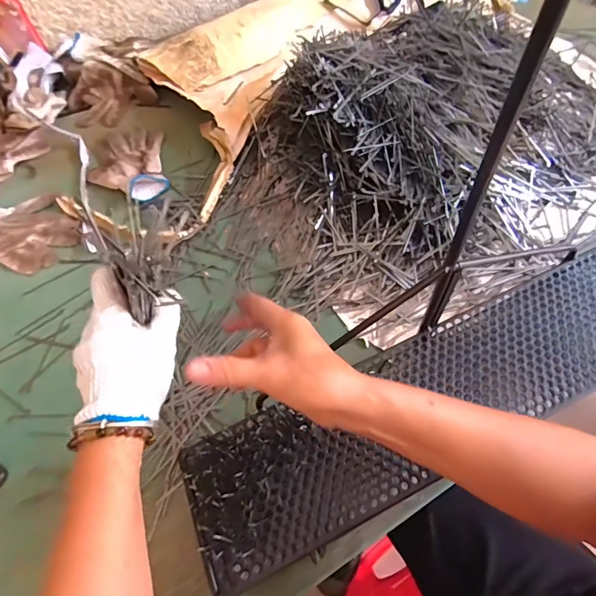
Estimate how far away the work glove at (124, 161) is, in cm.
74.5
